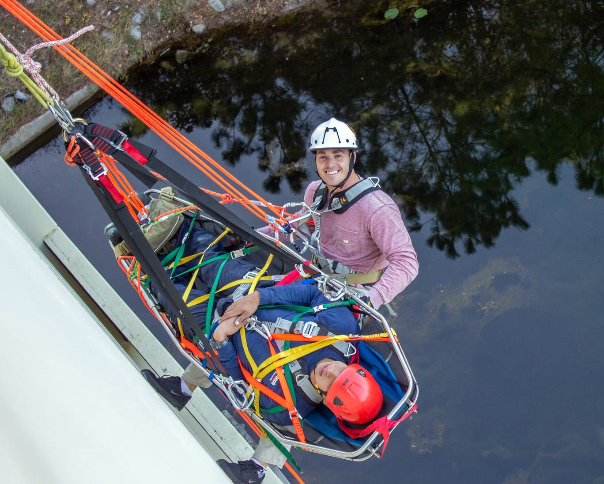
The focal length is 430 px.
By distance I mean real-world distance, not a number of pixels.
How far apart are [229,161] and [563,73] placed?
3.16m

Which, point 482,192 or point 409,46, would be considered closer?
point 482,192

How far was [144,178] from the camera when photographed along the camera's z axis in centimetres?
208

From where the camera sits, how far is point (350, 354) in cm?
214

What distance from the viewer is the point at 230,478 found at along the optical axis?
6.37 feet

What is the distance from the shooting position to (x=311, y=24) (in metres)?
4.49

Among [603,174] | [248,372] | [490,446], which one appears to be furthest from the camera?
[603,174]

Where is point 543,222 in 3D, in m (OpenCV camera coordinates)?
(1.94, -0.15, 3.47)

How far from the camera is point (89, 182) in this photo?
64.3 inches

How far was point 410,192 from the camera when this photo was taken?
3719mm

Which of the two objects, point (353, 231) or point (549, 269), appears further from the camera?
point (549, 269)

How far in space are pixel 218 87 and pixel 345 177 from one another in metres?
2.63

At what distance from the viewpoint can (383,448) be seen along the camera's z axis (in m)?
1.79

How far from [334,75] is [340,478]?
349cm

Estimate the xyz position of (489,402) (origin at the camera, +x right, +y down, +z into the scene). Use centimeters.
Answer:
(130, 111, 300)

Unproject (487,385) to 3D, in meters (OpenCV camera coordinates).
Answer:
(1.31, 1.01, 3.05)

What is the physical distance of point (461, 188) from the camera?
3.67 m

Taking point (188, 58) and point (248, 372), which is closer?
point (248, 372)

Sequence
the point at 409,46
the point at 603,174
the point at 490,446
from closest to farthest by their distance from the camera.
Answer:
the point at 490,446 < the point at 603,174 < the point at 409,46

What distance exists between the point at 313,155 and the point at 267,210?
2.20 feet

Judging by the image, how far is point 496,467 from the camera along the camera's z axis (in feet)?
9.39

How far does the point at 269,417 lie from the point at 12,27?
15.7ft

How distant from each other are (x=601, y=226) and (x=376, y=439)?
2576 millimetres
